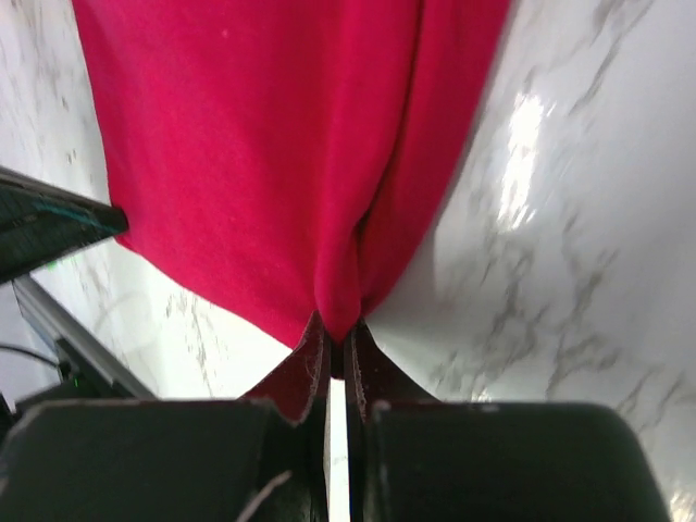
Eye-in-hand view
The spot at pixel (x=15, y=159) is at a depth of 16 in.
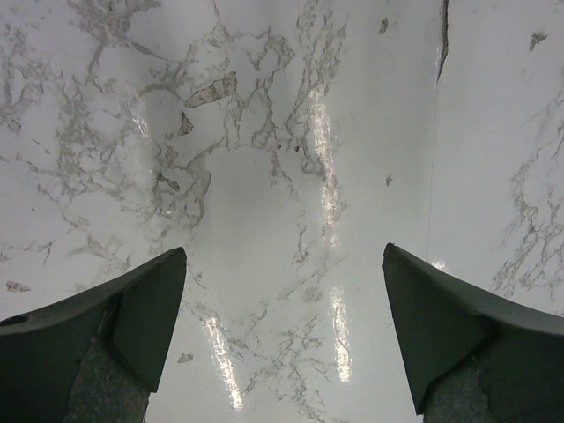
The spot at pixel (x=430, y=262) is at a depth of 9 in.
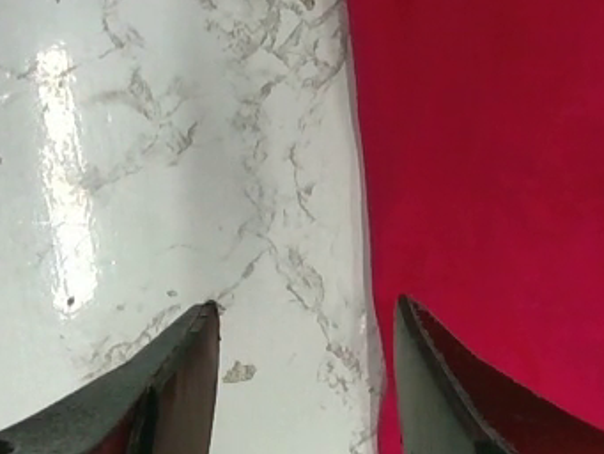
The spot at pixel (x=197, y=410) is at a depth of 5 in.
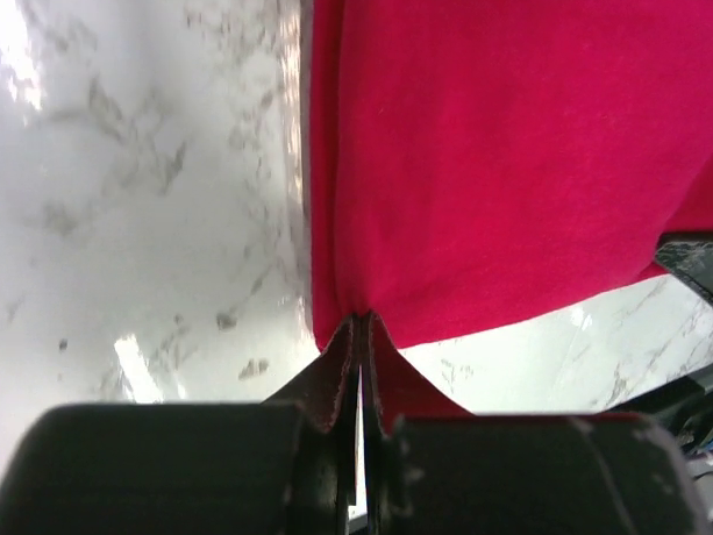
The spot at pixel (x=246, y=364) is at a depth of 6 in.
